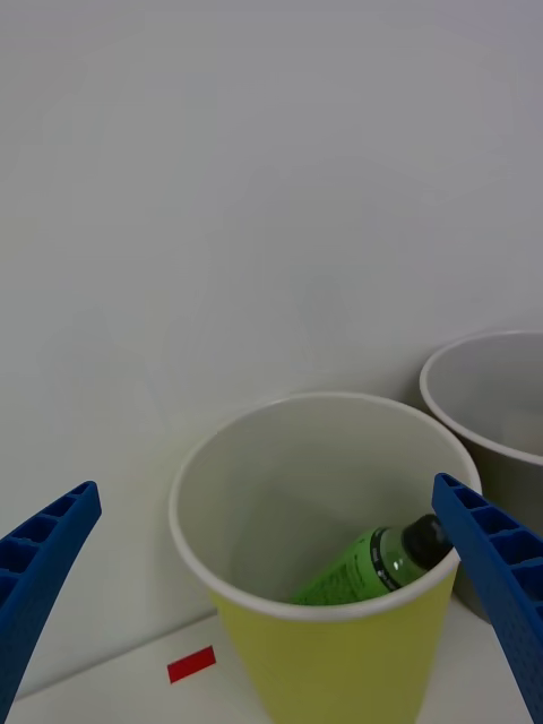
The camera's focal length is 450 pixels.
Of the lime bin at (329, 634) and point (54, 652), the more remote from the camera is point (54, 652).
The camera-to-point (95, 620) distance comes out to 42 centimetres.
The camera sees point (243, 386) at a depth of 38 centimetres.
